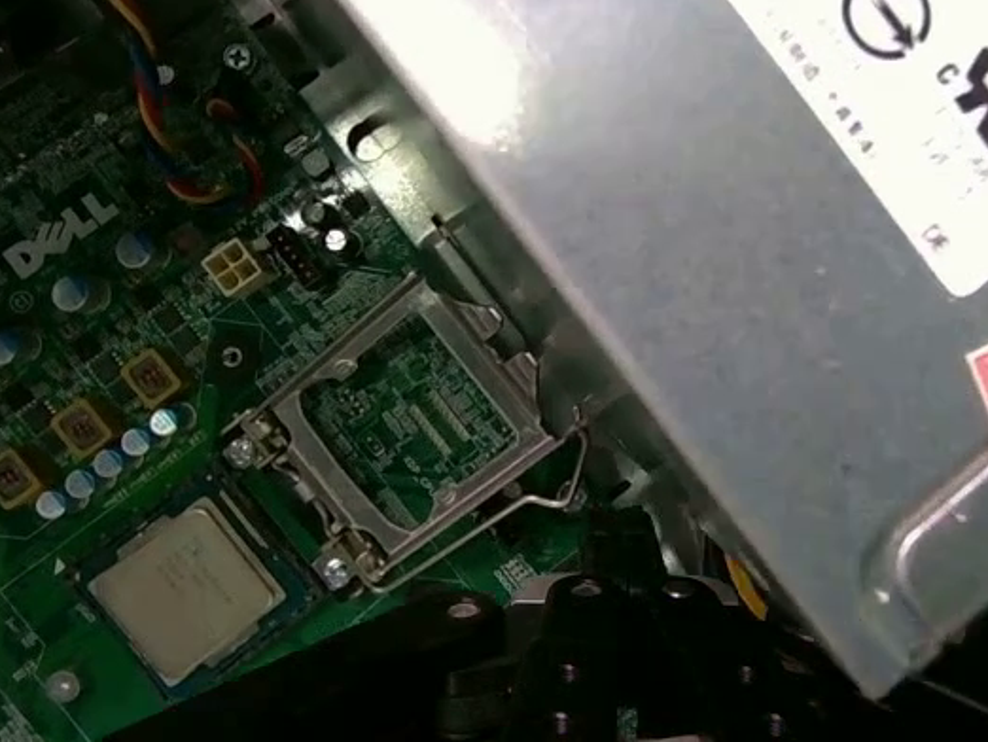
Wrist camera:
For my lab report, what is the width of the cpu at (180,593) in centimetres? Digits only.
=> 3.3
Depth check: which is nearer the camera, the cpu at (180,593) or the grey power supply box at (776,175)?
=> grey power supply box
